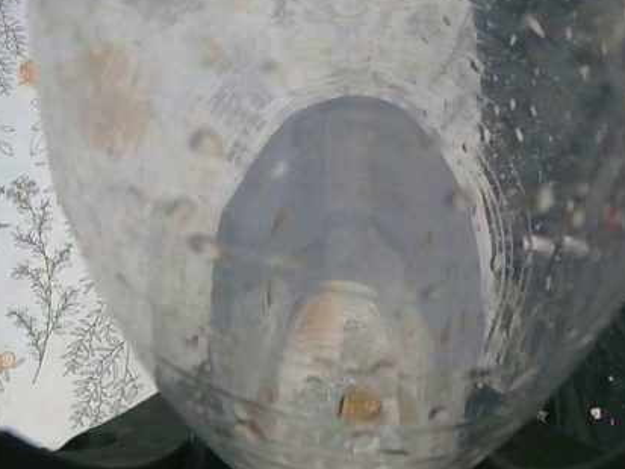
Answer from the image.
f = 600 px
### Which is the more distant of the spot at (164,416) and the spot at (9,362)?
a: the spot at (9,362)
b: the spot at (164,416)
a

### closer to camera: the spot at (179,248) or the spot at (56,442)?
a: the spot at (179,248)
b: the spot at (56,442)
a

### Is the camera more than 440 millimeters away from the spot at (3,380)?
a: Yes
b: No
b

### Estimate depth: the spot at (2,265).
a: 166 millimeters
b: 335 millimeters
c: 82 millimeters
b

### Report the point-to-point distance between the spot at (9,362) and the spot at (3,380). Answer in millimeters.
10 millimeters

